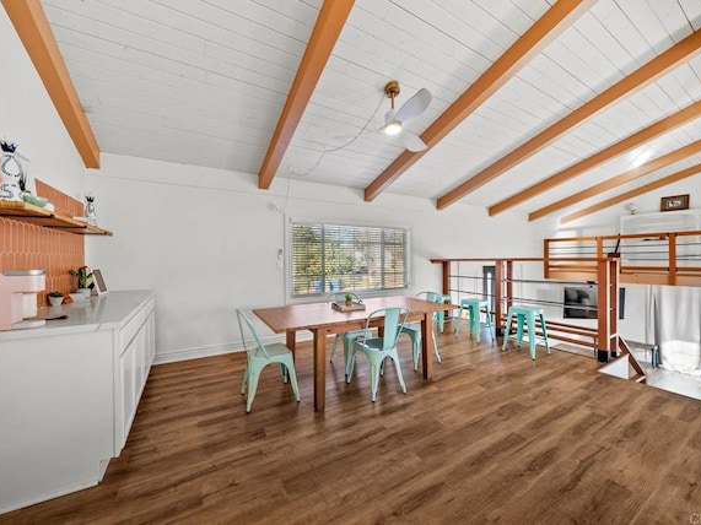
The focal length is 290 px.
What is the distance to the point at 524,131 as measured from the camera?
393cm

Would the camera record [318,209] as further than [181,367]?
Yes

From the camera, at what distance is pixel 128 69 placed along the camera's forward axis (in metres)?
2.38

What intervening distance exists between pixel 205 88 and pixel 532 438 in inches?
154

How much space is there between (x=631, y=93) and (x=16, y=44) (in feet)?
17.4

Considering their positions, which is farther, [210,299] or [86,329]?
[210,299]

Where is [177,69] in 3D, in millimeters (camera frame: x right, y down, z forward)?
(-1460, -1625, 2445)

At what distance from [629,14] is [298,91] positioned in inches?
112

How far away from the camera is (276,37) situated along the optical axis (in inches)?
91.6

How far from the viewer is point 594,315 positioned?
7.07 metres

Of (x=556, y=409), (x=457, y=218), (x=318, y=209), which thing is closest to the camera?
(x=556, y=409)

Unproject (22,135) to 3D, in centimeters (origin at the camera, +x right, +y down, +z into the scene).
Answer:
(-222, -86, 195)

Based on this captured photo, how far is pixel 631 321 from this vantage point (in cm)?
661

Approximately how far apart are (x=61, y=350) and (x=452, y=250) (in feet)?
19.8

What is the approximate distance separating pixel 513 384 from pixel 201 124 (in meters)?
4.21

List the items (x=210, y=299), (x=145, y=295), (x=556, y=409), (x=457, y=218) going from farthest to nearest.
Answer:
(x=457, y=218) > (x=210, y=299) > (x=145, y=295) > (x=556, y=409)

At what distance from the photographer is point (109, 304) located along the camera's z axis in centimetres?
236

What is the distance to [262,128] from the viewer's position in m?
3.26

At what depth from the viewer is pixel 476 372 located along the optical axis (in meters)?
3.32

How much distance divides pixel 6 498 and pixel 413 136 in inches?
144

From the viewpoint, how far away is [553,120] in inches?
148

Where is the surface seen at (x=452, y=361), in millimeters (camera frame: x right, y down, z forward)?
(1255, 1226, 3675)

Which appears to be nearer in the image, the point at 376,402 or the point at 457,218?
the point at 376,402
